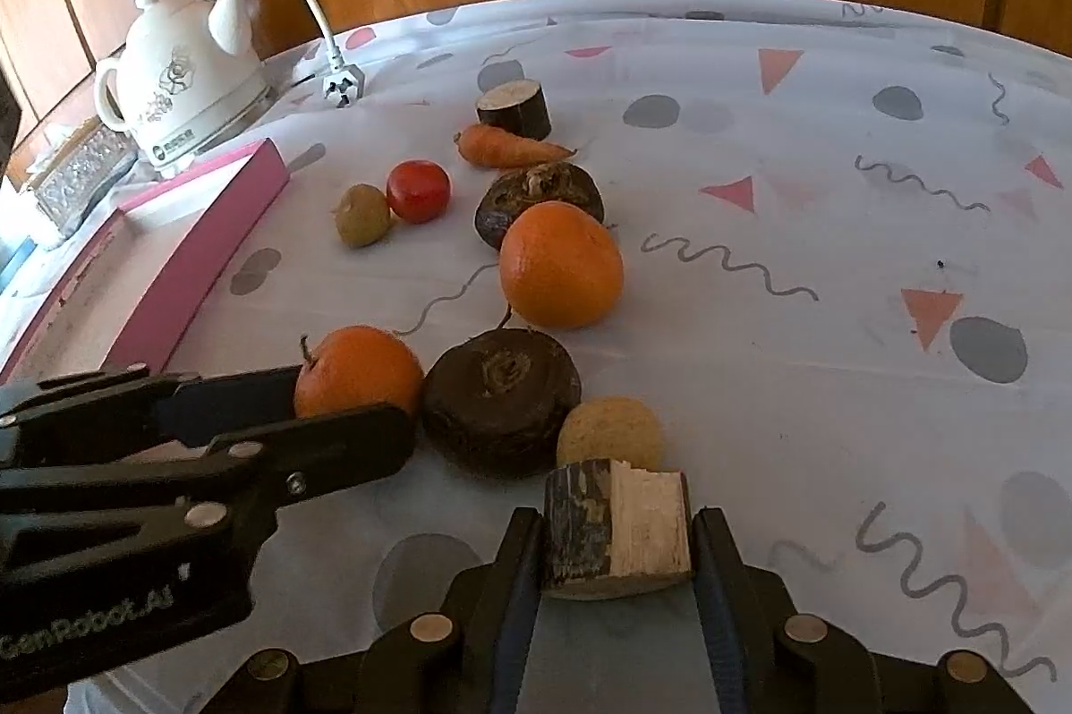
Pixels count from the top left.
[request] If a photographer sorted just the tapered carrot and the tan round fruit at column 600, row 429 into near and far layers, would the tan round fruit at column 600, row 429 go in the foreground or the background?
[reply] the foreground
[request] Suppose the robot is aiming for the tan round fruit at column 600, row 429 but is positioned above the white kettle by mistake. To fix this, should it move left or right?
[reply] right
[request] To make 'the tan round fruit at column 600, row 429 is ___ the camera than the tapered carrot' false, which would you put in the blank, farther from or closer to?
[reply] farther from
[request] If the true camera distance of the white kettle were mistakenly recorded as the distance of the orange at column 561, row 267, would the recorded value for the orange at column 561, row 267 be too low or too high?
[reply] too high
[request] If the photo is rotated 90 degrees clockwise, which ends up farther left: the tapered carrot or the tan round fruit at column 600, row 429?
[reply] the tan round fruit
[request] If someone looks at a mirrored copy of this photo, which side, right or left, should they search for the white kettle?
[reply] right
